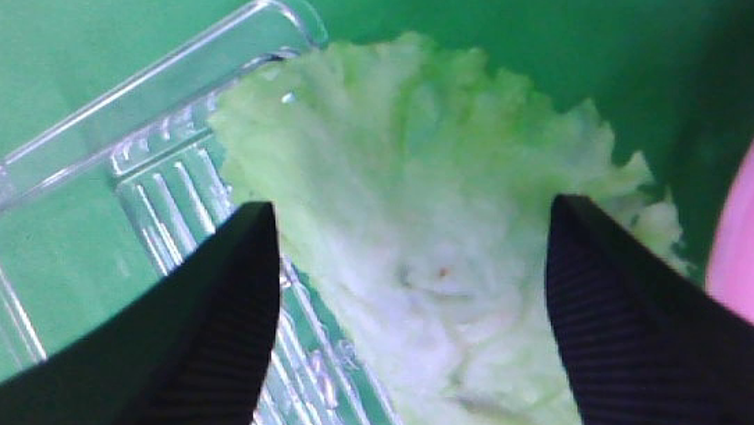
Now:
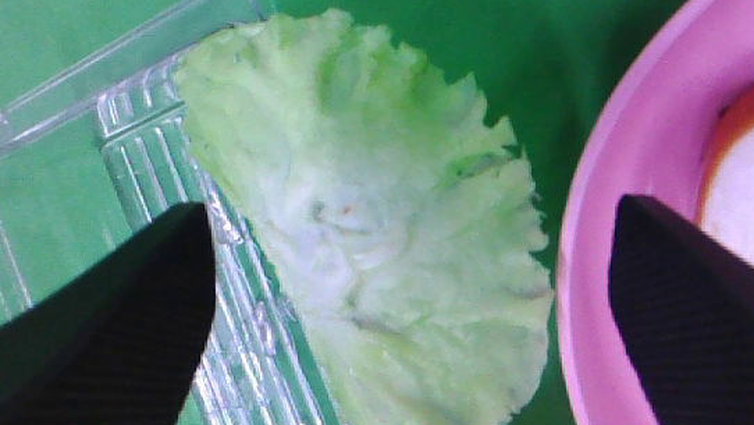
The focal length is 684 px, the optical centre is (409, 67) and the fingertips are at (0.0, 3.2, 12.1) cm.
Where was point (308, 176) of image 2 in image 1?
[390, 234]
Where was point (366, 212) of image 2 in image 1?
[467, 273]
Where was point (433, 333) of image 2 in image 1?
[563, 414]
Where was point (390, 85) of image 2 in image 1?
[487, 120]
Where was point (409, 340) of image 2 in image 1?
[534, 423]
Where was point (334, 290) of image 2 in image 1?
[434, 367]
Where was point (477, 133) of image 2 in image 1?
[604, 172]
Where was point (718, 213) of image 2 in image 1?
out of view
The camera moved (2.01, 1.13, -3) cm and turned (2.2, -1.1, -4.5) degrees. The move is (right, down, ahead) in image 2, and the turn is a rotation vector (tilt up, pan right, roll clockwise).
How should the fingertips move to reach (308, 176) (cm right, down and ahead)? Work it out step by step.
In image 1: (390, 234)
Lens distortion: small
Corrected for the turn = (390, 234) rotated by (-2.2, 1.1, 4.5) degrees = (389, 260)
Parallax in y = 260 - 176 = 84 px
Pixels from centre = 260 - 67 = 193 px
Depth = (focal length * move down - pixels from centre * move ahead) / parallax = (684 * 1.13 - 193 * (-3)) / 84 = (772.92 - (-579)) / 84 = 1351.92 / 84 = 16.1 cm
Right of the camera = (x - centre x) * depth / focal length = (308 - 409) * 16.1 / 684 = -2.4 cm
Down from the camera = (y - centre y) * depth / focal length = (176 - 67) * 16.1 / 684 = 2.6 cm
From the fingertips = (right, down, depth) - fingertips = (-2.4, 2.6, 16.1) - (0.0, 3.2, 12.1) = (-2.4, -0.6, 4.0) cm
Between the fingers? no
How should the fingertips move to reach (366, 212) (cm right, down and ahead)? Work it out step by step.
In image 1: (467, 273)
Lens distortion: small
Corrected for the turn = (467, 273) rotated by (-2.2, 1.1, 4.5) degrees = (463, 307)
Parallax in x = 463 - 366 = 97 px
Pixels from centre = 463 - 409 = 54 px
Depth = (focal length * move right - pixels from centre * move ahead) / parallax = (684 * 2.01 - 54 * (-3)) / 97 = (1374.84 - (-162)) / 97 = 1536.84 / 97 = 15.8 cm
Right of the camera = (x - centre x) * depth / focal length = (366 - 409) * 15.8 / 684 = -1.0 cm
Down from the camera = (y - centre y) * depth / focal length = (212 - 67) * 15.8 / 684 = 3.3 cm
From the fingertips = (right, down, depth) - fingertips = (-1.0, 3.3, 15.8) - (0.0, 3.2, 12.1) = (-1.0, 0.1, 3.7) cm
Between the fingers? no
